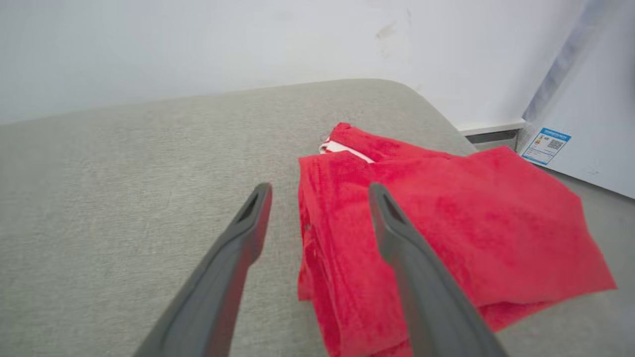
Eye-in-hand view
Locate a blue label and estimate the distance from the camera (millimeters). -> column 546, row 145, 617 millimeters
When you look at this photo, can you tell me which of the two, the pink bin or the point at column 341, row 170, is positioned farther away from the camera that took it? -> This image doesn't seem to have a pink bin in it.
